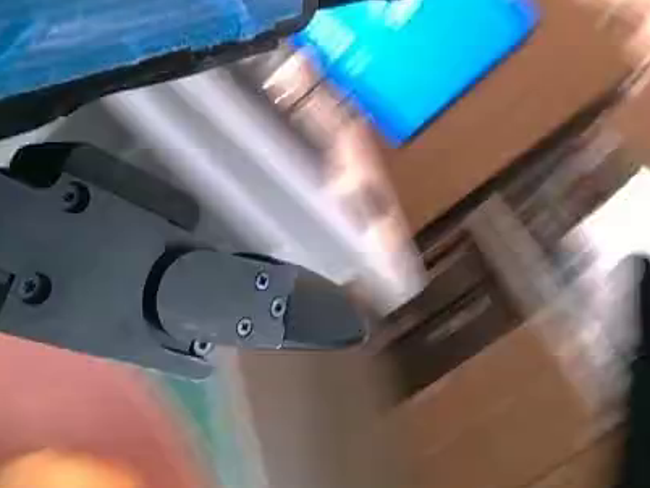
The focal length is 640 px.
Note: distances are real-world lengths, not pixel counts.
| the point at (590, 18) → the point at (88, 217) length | 397.9cm. |
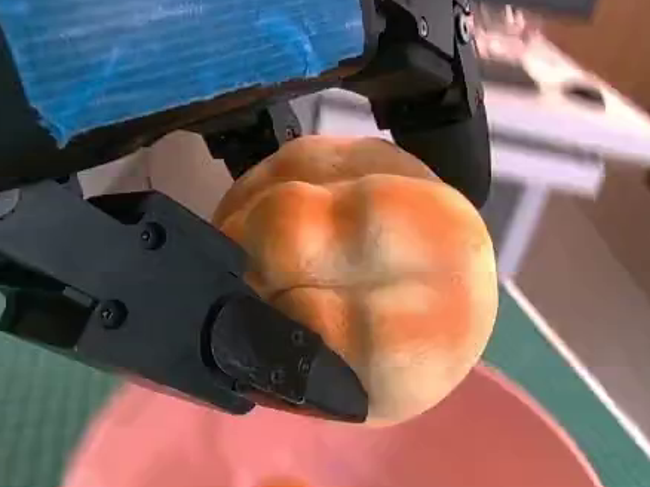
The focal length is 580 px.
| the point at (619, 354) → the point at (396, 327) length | 196.7cm. |
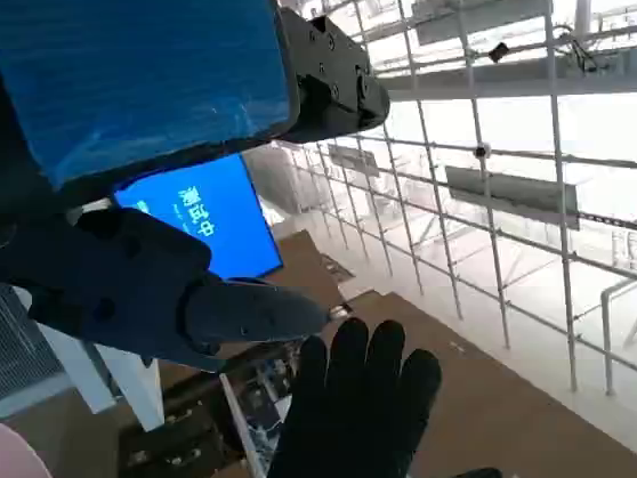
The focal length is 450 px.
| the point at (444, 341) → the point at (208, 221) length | 261.8cm. |
